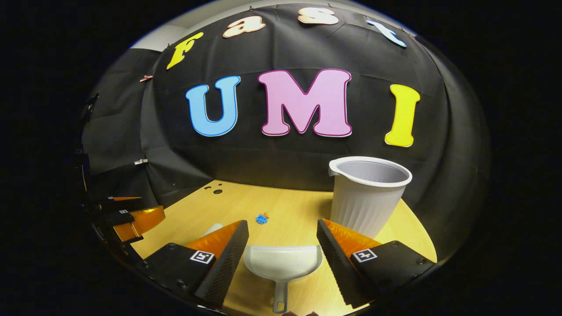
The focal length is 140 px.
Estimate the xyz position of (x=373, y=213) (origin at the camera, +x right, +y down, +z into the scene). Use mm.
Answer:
(205, 132, 246)

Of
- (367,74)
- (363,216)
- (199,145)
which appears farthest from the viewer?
(199,145)

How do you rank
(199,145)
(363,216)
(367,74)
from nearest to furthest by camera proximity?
(363,216) → (367,74) → (199,145)

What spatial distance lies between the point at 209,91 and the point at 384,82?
74.0 centimetres

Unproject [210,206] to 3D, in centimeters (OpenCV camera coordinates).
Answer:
(-31.4, 22.7, 53.3)

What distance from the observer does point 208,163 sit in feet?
2.291

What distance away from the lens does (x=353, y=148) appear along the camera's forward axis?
50.0 cm

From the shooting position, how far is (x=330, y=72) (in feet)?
1.271

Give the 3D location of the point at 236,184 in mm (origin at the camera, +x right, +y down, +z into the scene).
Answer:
(-256, 149, 761)

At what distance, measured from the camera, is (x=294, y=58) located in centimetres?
38.8

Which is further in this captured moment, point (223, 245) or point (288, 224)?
point (288, 224)

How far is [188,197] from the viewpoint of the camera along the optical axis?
1.964 ft

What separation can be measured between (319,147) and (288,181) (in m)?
0.237

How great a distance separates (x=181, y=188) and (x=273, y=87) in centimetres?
84.1

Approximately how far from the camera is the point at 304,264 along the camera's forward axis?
10.36 inches

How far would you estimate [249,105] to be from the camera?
51.5 cm

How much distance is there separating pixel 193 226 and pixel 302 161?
52.9 centimetres

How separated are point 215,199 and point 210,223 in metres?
0.188

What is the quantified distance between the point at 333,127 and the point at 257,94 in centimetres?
32.3

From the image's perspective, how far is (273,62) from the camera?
0.410m

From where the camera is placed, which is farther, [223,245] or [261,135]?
[261,135]

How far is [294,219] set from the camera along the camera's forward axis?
0.467m

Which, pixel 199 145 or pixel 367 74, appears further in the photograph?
pixel 199 145
